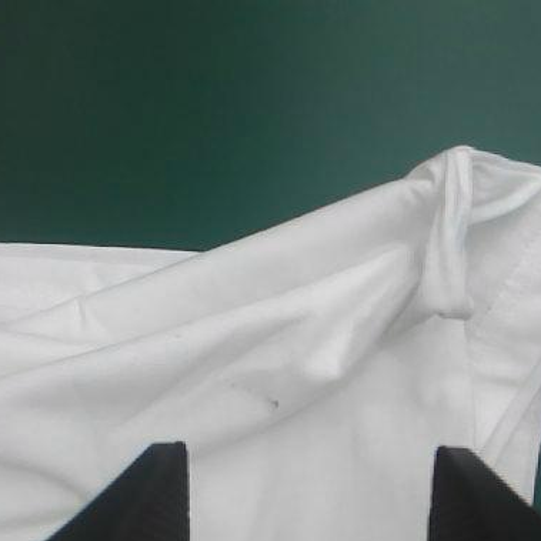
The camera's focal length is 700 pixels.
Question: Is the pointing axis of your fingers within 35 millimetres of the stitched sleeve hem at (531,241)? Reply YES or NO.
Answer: NO

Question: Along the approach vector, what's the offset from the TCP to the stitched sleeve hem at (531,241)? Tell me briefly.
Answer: Approx. 136 millimetres.

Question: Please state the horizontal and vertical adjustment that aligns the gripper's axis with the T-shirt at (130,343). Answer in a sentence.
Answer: It's 65 millimetres left and 31 millimetres down in the gripper's frame.

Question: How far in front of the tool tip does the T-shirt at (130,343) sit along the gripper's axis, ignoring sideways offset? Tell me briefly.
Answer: Close to 136 millimetres.

